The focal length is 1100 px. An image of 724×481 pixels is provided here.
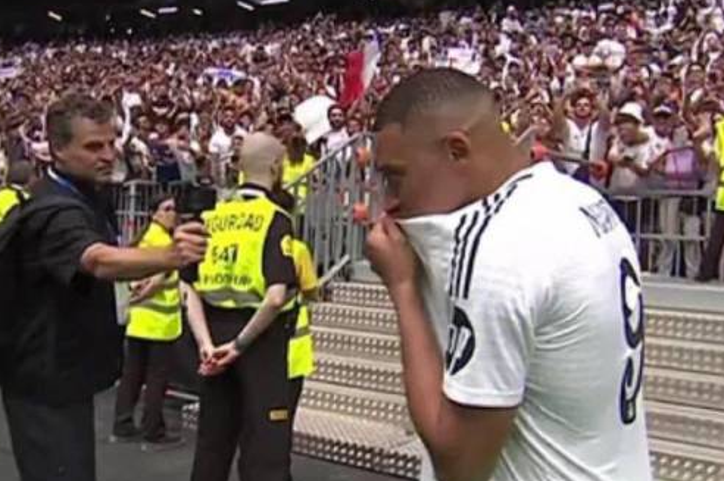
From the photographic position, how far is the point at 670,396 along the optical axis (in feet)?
22.0

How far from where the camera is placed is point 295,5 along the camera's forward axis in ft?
101

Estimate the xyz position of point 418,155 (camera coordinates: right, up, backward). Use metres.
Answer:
(0.10, 0.15, -1.98)

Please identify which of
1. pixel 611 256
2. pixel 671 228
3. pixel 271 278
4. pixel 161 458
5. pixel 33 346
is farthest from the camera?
pixel 671 228

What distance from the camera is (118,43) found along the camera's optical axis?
32384mm

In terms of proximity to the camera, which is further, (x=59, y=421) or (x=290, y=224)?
(x=290, y=224)

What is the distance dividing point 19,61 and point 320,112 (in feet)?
77.4

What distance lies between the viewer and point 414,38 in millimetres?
20216

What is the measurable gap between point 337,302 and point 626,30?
9.00 metres

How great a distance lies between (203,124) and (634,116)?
6417 mm

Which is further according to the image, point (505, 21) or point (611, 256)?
point (505, 21)

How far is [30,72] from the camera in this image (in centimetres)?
2814

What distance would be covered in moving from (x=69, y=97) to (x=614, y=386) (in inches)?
100

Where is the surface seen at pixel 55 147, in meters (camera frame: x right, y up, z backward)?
(-1.07, 0.32, -3.79)

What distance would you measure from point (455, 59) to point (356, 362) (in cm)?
607

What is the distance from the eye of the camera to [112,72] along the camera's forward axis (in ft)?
83.4

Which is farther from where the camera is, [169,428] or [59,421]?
[169,428]

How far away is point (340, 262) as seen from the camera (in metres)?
9.45

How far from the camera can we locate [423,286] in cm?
199

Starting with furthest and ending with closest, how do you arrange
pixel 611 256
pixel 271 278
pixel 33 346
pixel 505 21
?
pixel 505 21 → pixel 271 278 → pixel 33 346 → pixel 611 256

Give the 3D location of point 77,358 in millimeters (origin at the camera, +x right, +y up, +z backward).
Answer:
(-960, -397, -3672)

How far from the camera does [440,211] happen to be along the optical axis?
6.52ft

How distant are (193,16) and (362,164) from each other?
2472 cm
